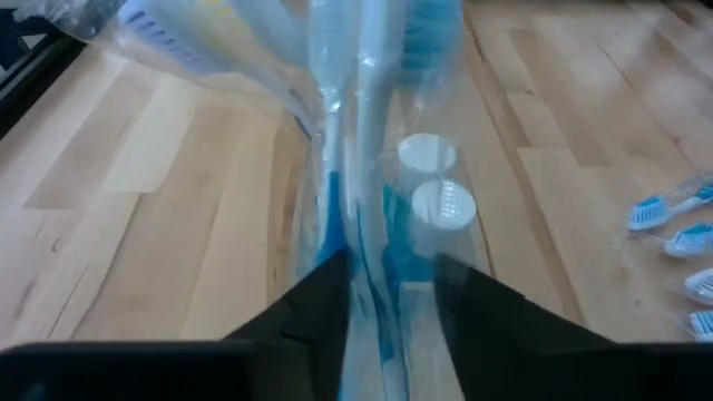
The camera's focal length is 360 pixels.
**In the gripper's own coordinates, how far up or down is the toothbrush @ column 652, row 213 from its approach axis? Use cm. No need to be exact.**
The gripper should go 3 centimeters down.

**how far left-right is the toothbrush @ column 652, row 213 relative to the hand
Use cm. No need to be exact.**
Close to 19 centimeters to the right.

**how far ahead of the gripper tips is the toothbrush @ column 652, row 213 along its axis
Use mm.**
Roughly 130 millimeters.

